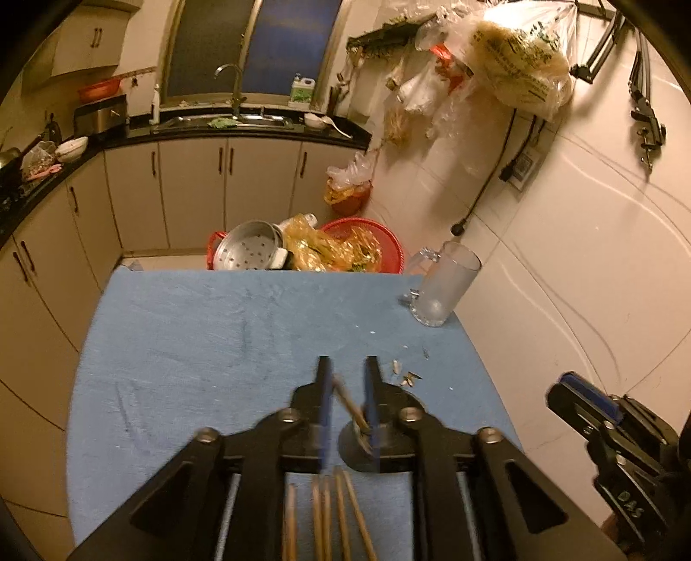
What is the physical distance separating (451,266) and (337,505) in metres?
0.381

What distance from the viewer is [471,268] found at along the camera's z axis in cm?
42.3

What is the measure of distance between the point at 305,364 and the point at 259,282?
0.178 m

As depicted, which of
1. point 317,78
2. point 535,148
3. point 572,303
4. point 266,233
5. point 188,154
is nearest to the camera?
point 572,303

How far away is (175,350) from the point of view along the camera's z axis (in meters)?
0.318

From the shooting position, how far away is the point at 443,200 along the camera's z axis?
724 millimetres

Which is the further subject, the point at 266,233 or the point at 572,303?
the point at 266,233

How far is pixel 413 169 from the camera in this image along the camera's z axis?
856mm

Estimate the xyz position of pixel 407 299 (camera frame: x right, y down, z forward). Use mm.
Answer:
(127, 7, 527)

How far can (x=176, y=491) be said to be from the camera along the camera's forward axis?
46 mm

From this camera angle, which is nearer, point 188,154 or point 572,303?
point 572,303

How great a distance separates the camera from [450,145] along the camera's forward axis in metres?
0.511

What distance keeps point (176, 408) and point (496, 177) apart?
765mm

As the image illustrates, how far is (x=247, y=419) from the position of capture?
287 mm

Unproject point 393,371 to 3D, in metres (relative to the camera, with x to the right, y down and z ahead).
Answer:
(0.075, 0.118, 0.398)

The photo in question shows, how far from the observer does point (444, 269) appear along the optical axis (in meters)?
0.416

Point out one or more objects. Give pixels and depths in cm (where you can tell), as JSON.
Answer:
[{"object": "cup", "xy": [361, 449], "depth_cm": 22.9}, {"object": "red basket", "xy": [391, 250], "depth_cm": 88.7}, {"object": "wooden chopstick", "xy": [348, 399]}, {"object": "metal steamer", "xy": [251, 253], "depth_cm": 79.6}, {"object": "blue cloth", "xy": [216, 345], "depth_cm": 34.7}, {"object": "glass mug", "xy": [445, 287]}]

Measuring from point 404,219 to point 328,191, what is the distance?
423 mm
